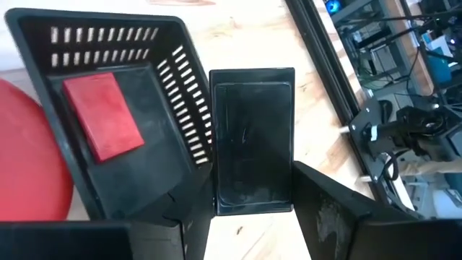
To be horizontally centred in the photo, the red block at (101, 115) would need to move right.
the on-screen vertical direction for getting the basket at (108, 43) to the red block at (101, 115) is down
